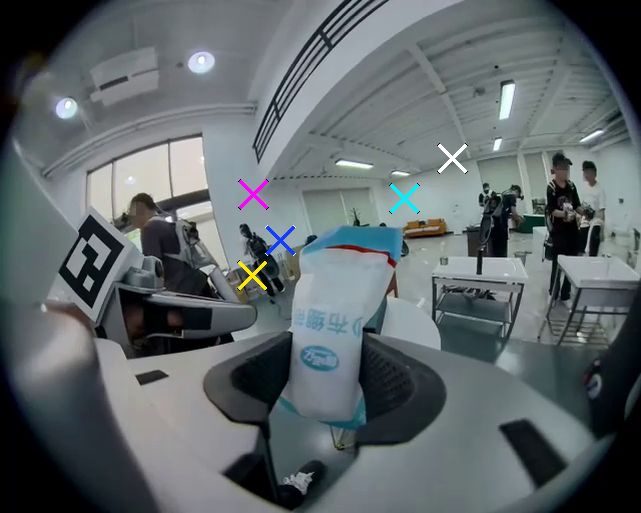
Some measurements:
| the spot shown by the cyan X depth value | 5.9 m. |
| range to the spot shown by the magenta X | 3.5 m. |
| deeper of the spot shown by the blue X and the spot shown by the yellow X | The spot shown by the blue X. |
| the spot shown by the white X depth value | 3.8 m. |
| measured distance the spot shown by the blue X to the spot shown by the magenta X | 1.4 m. |
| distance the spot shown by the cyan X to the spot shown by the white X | 2.5 m. |
